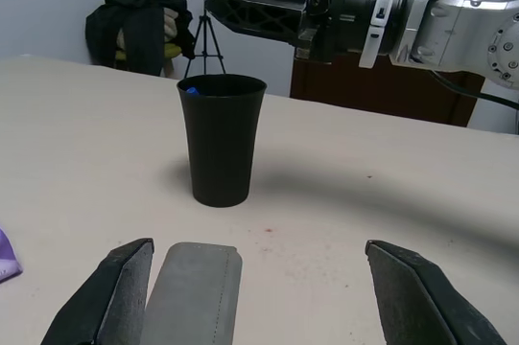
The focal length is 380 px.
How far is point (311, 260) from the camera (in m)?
0.312
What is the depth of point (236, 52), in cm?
237.5
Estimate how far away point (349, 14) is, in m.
0.268
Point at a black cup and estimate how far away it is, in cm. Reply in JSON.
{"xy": [222, 107], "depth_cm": 31.5}
